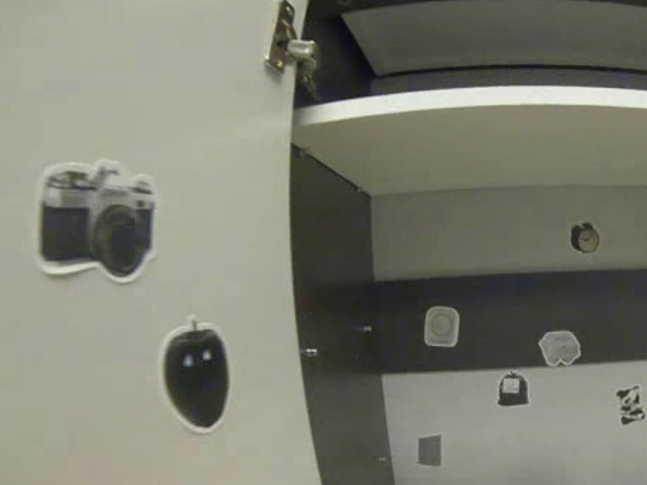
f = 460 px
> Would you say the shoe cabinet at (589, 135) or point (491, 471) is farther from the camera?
point (491, 471)
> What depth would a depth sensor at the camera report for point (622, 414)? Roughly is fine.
approx. 43 cm
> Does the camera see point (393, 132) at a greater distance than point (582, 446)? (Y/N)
N
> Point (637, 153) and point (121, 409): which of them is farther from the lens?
point (637, 153)
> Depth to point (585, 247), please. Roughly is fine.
approx. 48 cm
